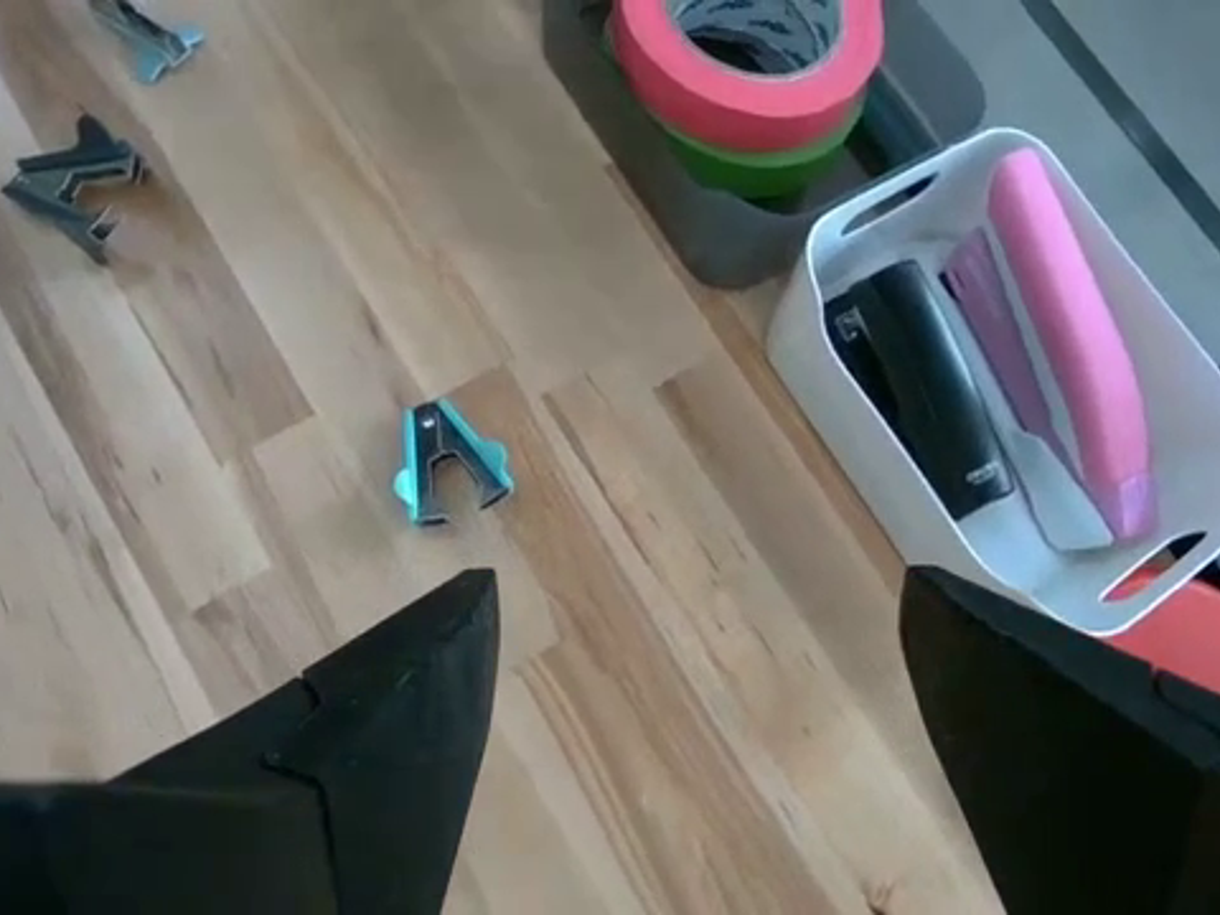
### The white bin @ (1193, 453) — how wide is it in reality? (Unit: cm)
20 centimeters

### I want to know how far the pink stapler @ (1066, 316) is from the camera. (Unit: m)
0.35 meters

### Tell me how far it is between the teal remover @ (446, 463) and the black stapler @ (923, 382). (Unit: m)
0.21 meters

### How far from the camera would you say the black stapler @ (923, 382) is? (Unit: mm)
363 millimeters

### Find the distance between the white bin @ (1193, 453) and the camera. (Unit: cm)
36 centimeters

